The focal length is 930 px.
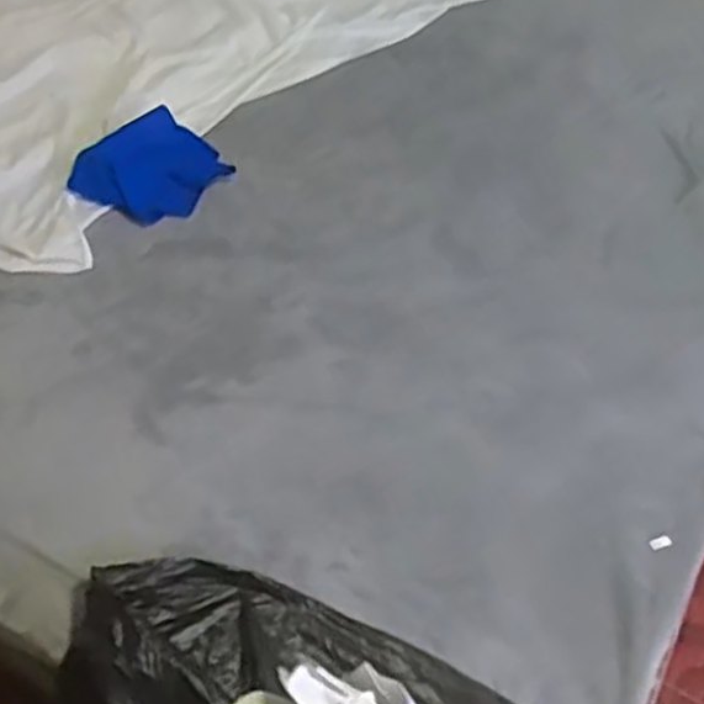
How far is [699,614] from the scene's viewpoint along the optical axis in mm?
1462

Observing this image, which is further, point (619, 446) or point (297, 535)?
point (619, 446)

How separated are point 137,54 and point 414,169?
456 mm

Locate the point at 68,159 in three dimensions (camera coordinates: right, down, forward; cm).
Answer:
(-38.3, -25.9, 121.7)

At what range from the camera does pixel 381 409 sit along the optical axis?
3.536 feet

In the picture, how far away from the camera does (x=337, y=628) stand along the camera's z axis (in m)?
0.956

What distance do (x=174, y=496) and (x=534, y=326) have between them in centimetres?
49.5

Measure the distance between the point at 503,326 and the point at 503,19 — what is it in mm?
630

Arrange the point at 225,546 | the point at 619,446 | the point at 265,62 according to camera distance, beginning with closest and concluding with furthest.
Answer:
1. the point at 225,546
2. the point at 619,446
3. the point at 265,62

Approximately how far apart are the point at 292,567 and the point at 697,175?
32.55 inches

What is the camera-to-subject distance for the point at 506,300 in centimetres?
119.9

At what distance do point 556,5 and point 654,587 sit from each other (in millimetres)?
990

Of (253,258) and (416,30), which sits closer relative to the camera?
(253,258)

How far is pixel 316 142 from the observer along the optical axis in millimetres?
1316

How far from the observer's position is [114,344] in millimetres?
1095

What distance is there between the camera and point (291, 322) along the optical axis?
3.720 ft

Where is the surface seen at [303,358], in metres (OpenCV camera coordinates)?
(-0.058, 0.007, 1.105)

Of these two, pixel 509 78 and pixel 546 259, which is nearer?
pixel 546 259

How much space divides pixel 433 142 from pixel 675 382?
0.465 metres

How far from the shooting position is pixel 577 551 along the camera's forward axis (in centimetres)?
102.0

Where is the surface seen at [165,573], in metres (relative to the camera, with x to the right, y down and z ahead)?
(-0.187, 0.222, 0.936)

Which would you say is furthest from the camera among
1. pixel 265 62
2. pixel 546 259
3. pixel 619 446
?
pixel 265 62

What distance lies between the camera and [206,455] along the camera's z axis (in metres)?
1.030
